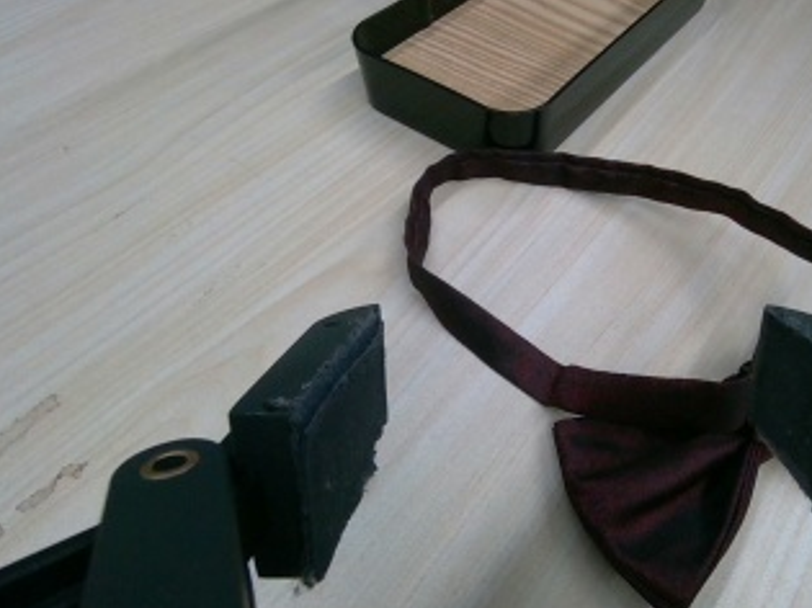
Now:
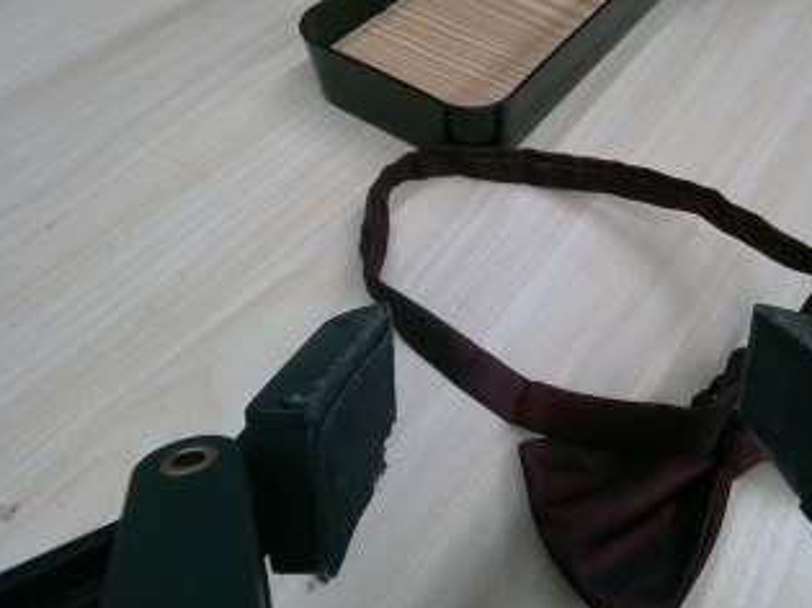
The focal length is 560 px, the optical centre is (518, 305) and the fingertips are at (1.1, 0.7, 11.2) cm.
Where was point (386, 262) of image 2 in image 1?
[428, 254]
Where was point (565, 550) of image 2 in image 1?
[598, 520]
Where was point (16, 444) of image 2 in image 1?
[85, 409]
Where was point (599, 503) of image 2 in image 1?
[631, 478]
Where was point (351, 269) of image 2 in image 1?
[395, 260]
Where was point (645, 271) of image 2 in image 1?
[674, 270]
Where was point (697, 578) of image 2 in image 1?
[726, 551]
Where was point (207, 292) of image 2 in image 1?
[260, 277]
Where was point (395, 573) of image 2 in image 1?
[434, 540]
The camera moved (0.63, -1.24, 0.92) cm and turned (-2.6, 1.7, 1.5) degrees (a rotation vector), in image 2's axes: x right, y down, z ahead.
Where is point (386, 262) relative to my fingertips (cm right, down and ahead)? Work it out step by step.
Match in image 1: (428, 254)
Lens distortion: small
With the camera's turn undone = (428, 254) rotated by (2.6, -1.7, -1.5) degrees = (409, 231)
Parallax in y = 231 - 262 = -31 px
Pixels from centre = 231 - 305 = -74 px
Depth = (focal length * move down - pixels from centre * move ahead) / parallax = (560 * (-1.24) - (-74) * 0.92) / (-31) = (-694.4 - (-68.08)) / (-31) = -626.32 / (-31) = 20.2 cm
Right of the camera = (x - centre x) * depth / focal length = (386 - 518) * 20.2 / 560 = -4.8 cm
Down from the camera = (y - centre y) * depth / focal length = (262 - 305) * 20.2 / 560 = -1.6 cm
Offset = (right, down, depth) - fingertips = (-4.8, -1.6, 20.2) - (1.1, 0.7, 11.2) = (-5.9, -2.3, 9.0) cm
Would closing now pinch that exact spot? no
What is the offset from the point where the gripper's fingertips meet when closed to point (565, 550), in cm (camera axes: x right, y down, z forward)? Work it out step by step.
Match in image 1: (598, 520)
Lens distortion: small
With the camera's turn undone = (598, 520) rotated by (2.6, -1.7, -1.5) degrees = (585, 489)
Parallax in y = 489 - 550 = -61 px
Pixels from centre = 489 - 305 = 184 px
Depth = (focal length * move down - pixels from centre * move ahead) / parallax = (560 * (-1.24) - 184 * 0.92) / (-61) = (-694.4 - 169.28) / (-61) = -863.68 / (-61) = 14.2 cm
Right of the camera = (x - centre x) * depth / focal length = (565 - 518) * 14.2 / 560 = 1.2 cm
Down from the camera = (y - centre y) * depth / focal length = (550 - 305) * 14.2 / 560 = 6.2 cm
Offset = (right, down, depth) - fingertips = (1.2, 6.2, 14.2) - (1.1, 0.7, 11.2) = (0.1, 5.5, 3.0) cm
Would closing now pinch that exact spot? no
